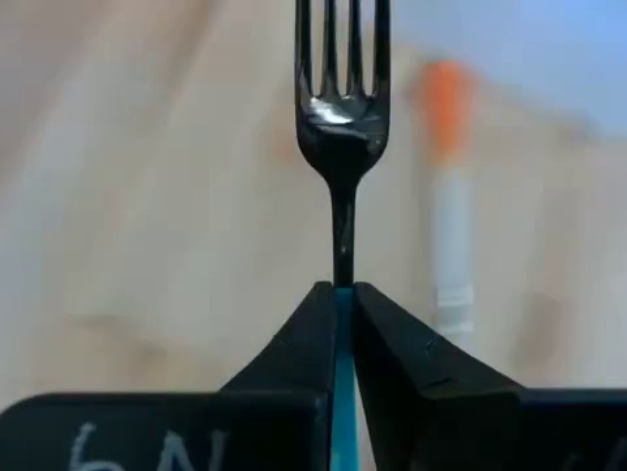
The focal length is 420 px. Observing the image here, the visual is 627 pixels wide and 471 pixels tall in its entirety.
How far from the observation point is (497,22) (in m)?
0.209

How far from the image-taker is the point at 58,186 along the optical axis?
176 millimetres

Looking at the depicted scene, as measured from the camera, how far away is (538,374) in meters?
0.175

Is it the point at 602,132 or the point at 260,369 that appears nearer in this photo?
the point at 260,369

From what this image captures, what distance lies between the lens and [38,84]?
184 mm

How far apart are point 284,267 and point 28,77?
141 mm

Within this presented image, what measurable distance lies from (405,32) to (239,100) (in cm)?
8.7

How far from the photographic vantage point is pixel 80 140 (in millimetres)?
180

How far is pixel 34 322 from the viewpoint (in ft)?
0.538

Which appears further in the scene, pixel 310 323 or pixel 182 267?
pixel 182 267

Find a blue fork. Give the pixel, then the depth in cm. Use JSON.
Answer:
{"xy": [342, 105], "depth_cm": 10.1}

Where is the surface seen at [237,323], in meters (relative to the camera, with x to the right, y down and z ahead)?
(-0.030, 0.035, 0.170)

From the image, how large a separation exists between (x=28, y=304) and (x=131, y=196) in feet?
0.187

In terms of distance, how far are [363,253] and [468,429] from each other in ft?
0.436

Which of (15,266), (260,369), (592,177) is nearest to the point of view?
(260,369)

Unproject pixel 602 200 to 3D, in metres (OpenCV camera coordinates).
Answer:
(0.132, -0.016, 0.194)

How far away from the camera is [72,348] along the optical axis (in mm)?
163

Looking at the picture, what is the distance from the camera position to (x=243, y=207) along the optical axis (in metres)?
0.180
